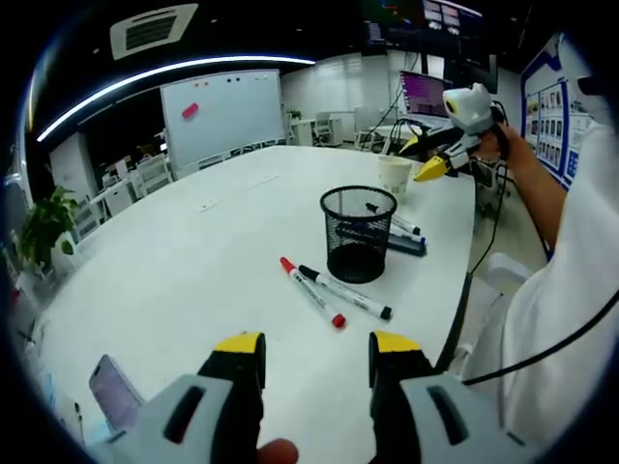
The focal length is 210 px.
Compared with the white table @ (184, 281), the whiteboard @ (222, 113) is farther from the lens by 81.2 centimeters.
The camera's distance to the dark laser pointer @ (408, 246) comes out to 28.7 centimeters.
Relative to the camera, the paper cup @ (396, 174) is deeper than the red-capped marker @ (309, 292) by 14.3 centimeters.
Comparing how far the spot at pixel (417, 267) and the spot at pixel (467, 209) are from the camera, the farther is the spot at pixel (467, 209).
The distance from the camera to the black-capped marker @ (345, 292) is 23.1 centimeters.
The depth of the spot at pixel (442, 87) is 65.5 centimeters.
